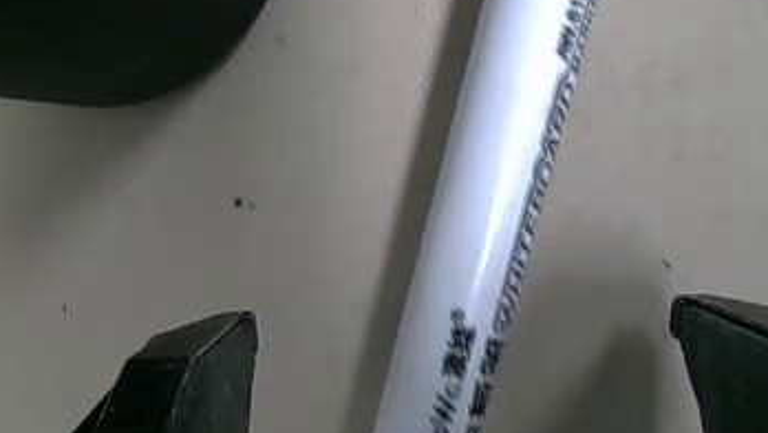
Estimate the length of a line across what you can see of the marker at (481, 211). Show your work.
True span ≈ 1.3 cm
Endpoints: (432, 199), (535, 226)
Span in pixels = √((535 − 432)² + (226 − 199)²) = 106 px
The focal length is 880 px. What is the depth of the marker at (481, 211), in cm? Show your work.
Distance = focal length × true span / span in pixels = 880 × 1.3 / 106 = 10.8 cm
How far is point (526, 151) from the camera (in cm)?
10.4
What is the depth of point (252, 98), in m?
0.13
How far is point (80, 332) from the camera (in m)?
0.14
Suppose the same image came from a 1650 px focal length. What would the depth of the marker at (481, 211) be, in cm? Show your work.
Distance = focal length × true span / span in pixels = 1650 × 1.3 / 106 = 20.2 cm
